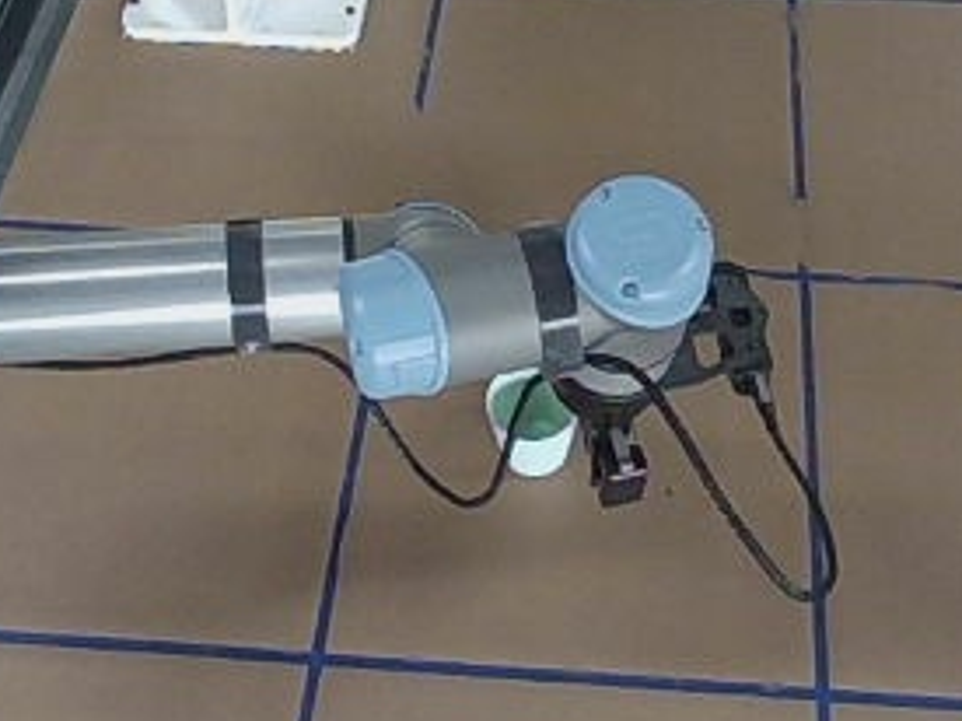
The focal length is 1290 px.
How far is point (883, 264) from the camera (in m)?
1.246
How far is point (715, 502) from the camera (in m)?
1.098
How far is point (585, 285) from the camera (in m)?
0.655
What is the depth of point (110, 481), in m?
1.117
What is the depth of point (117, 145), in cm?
133.8
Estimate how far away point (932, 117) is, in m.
1.358
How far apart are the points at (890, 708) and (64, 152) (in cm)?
95.1
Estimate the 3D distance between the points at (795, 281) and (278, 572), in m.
0.545
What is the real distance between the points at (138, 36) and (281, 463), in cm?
56.5
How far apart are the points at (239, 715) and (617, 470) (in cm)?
39.3
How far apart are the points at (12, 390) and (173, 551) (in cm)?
23.0
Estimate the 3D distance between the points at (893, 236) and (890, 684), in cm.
44.9
